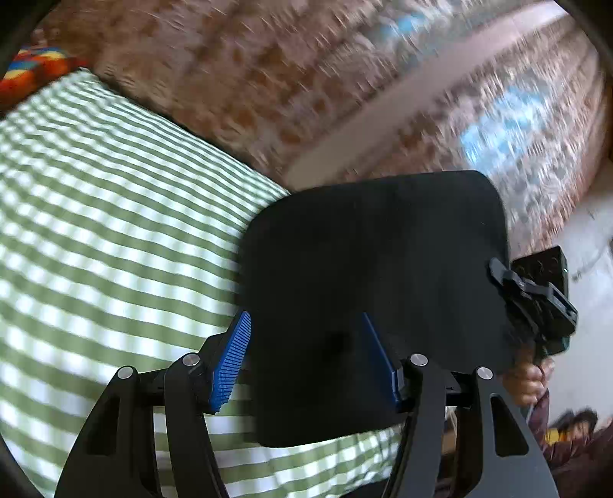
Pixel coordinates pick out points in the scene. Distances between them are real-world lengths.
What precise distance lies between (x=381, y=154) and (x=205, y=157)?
383 mm

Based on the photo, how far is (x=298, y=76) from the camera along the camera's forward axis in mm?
328

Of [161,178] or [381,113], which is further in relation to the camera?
[381,113]

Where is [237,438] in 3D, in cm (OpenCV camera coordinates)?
(-5.4, 14.4, 13.9)

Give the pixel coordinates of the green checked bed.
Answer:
(95,229)

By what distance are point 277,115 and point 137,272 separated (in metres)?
0.374

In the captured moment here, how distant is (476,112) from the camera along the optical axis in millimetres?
388

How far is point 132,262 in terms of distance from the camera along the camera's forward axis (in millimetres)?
172

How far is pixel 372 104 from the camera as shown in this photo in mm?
387

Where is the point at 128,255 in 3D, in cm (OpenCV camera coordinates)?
(-16.3, -0.1, 17.2)

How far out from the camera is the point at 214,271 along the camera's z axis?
0.792 feet

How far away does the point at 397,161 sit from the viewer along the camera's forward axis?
1.685ft

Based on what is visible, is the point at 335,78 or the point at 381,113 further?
the point at 381,113

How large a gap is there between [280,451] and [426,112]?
61.6cm

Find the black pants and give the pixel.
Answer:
[376,276]

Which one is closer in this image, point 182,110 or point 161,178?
point 161,178

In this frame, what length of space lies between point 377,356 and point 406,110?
1.645ft

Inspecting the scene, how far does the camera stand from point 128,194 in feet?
0.663

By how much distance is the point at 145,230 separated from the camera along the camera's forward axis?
0.200 meters
